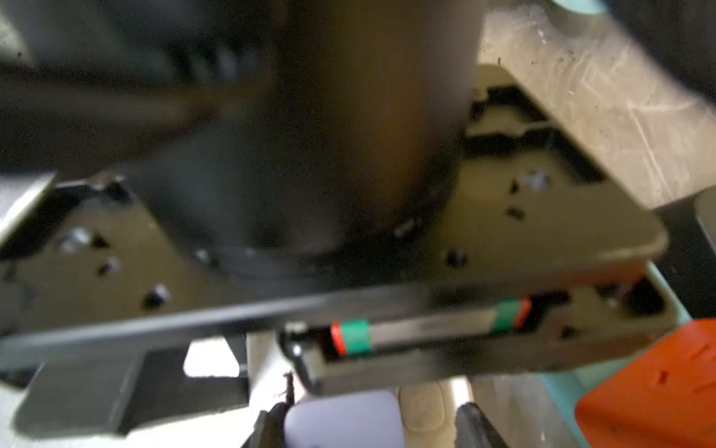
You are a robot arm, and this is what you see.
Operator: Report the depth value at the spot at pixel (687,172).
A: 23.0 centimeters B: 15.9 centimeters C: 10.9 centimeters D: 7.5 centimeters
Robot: B: 15.9 centimeters
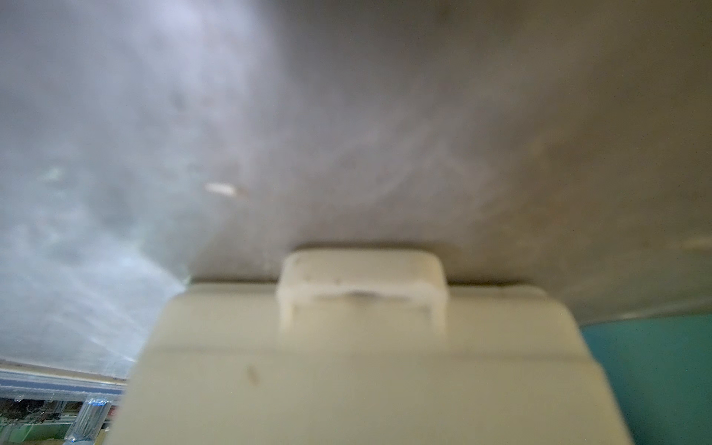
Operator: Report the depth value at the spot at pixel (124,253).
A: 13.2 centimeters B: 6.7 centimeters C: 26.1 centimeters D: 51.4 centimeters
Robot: B: 6.7 centimeters
